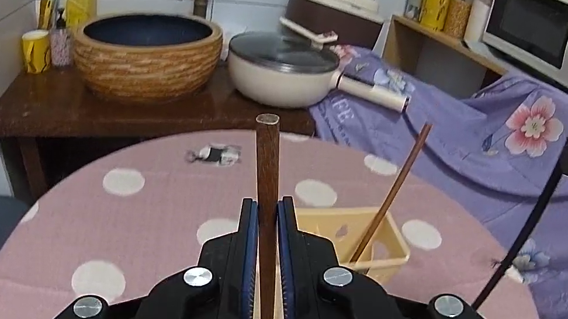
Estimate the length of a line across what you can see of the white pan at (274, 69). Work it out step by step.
Actual span ~ 39.7 cm
Edges: (227, 62), (388, 89)
Span in the image = sqrt((388 - 227)**2 + (89 - 62)**2) = 163 px
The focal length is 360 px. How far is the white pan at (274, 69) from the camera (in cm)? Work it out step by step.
Depth = focal length * actual span / span in the image = 360 * 39.7 / 163 = 87.7 cm
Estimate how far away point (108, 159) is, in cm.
59.5
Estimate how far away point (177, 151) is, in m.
0.654
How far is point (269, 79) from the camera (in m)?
0.812
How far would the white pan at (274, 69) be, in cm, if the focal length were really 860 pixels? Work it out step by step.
Depth = focal length * actual span / span in the image = 860 * 39.7 / 163 = 209.5 cm
